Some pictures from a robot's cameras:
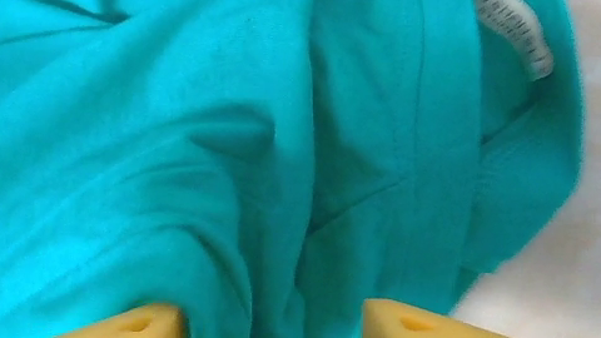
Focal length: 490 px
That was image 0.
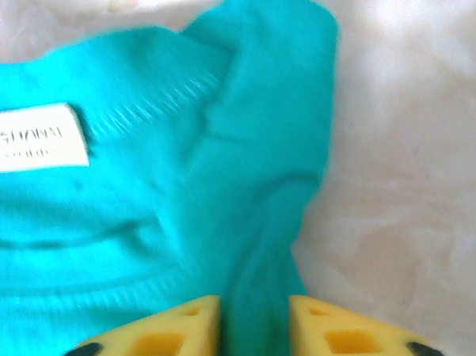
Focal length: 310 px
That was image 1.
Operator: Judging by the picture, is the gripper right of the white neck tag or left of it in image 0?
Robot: left
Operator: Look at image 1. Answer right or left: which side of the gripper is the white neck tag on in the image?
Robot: left
